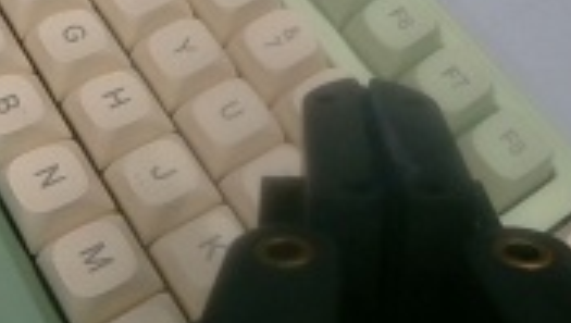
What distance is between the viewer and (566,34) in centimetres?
22.4

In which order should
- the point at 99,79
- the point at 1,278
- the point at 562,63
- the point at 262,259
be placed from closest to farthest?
the point at 262,259 < the point at 1,278 < the point at 99,79 < the point at 562,63

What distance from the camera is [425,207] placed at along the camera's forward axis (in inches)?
3.06

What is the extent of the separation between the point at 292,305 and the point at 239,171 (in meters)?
0.079

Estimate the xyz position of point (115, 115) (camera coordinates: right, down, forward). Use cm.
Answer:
(-3.4, -0.9, 14.5)

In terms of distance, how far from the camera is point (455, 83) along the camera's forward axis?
15.4 centimetres

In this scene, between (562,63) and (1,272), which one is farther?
(562,63)

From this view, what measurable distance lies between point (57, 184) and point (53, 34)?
3.6 centimetres

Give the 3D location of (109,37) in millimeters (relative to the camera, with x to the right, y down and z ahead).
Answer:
(-38, -27, 155)

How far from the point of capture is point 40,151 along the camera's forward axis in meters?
0.139

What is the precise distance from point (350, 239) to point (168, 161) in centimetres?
6.9

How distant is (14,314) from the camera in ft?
0.409

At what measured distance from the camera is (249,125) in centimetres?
14.7

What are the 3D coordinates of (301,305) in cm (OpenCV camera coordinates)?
(0.2, 1.3, 6.6)

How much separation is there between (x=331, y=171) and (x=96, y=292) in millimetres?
61

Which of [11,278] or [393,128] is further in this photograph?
[11,278]

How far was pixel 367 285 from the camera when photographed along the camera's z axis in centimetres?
8.1

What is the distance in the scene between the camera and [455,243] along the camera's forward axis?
7.8 centimetres

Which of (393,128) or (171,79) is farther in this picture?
(171,79)

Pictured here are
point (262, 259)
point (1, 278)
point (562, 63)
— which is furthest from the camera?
point (562, 63)

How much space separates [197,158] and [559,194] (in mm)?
79

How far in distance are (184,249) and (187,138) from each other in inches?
1.05

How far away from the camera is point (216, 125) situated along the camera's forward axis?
14.7cm
